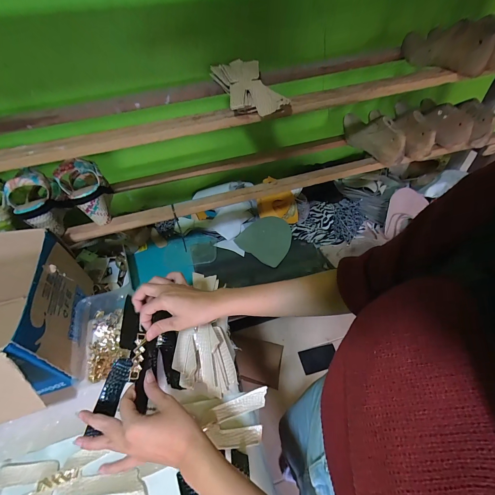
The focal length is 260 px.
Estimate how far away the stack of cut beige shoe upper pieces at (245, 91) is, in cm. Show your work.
Edge pixels: (234, 60), (267, 116)
Real size: about 13.3 cm
Size in pixels = sqrt((267 - 234)^2 + (116 - 60)^2) = 65 px
Distance = focal length * real size / size in pixels = 260 * 13.3 / 65 = 53.2 cm
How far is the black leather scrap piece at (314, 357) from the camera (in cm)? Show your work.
Edge pixels: (300, 361), (335, 351)
Real size: about 16.7 cm
Size in pixels = sqrt((335 - 300)^2 + (361 - 351)^2) = 36 px
Distance = focal length * real size / size in pixels = 260 * 16.7 / 36 = 120.6 cm
